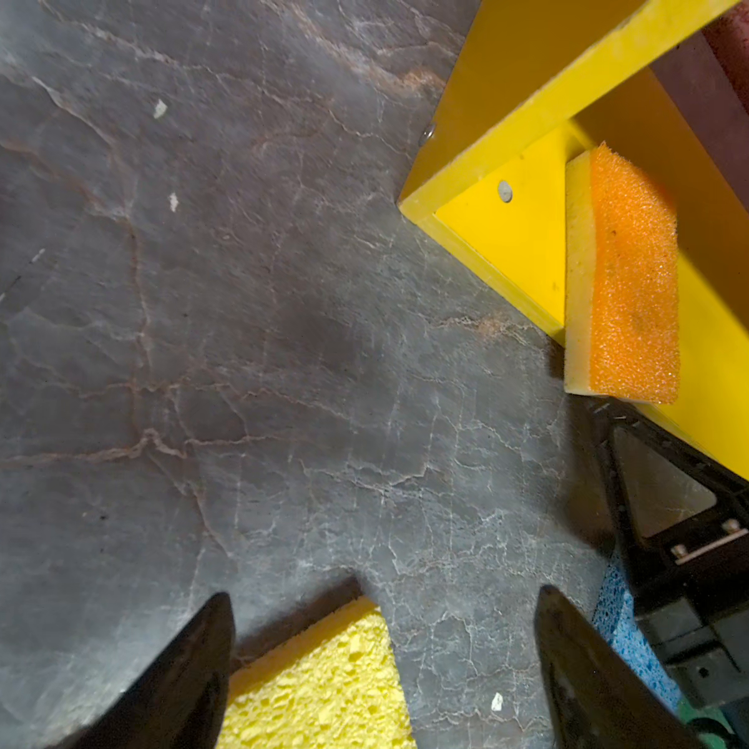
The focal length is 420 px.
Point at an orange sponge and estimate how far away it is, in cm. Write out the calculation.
Pixel: (631, 285)
Edge pixels: (621, 156), (621, 398)
Apparent size = 398 - 156 = 242 px
Real size ≈ 11.8 cm
Distance from the camera = focal length * real size / apparent size = 420 * 11.8 / 242 = 20.5 cm
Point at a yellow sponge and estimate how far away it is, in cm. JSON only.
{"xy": [328, 681], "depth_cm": 13.8}
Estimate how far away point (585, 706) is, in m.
0.072
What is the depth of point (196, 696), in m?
0.076
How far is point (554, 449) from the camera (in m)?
0.224
